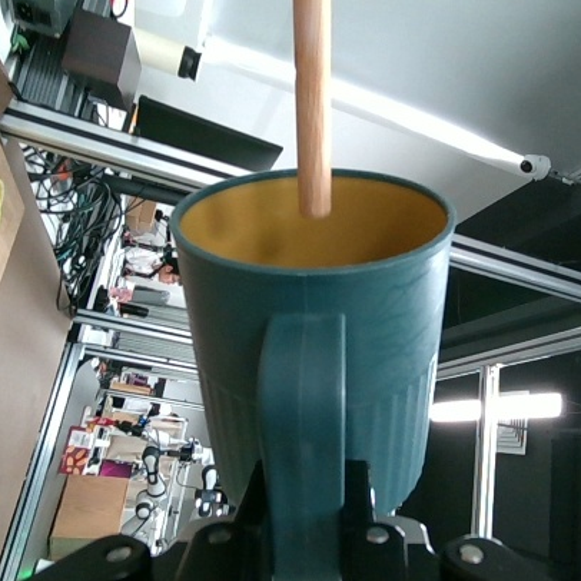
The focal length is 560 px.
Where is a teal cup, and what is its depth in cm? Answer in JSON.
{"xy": [315, 314], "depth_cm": 11.8}
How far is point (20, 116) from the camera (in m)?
0.679
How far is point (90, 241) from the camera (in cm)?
153.7
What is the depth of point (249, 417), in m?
0.134
